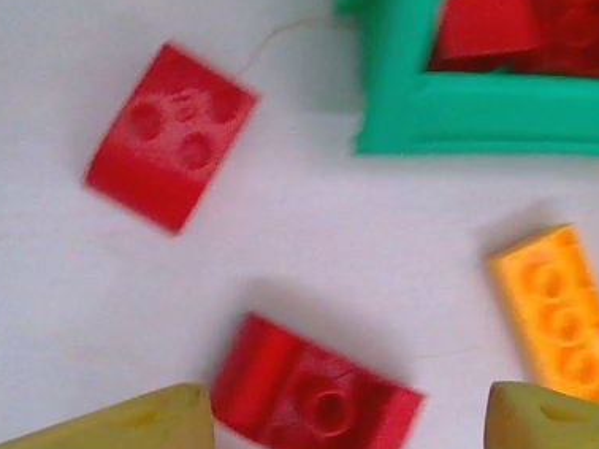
Distance between pixel (x=344, y=278) and pixel (x=160, y=211) please
Give it in metres.
Answer:
0.063 m
What's the camera's distance to pixel (x=78, y=210)? Give it in metres.
Answer:
0.189 m
Is the red brick near (x=305, y=394) less than 0.08 m out from the lens?
Answer:
nope
What depth does the camera see pixel (x=121, y=73) at? Give it in metres.
Answer:
0.192 m
Which one is less deep in the scene, pixel (x=160, y=211) or pixel (x=187, y=400)?
Answer:
pixel (x=187, y=400)
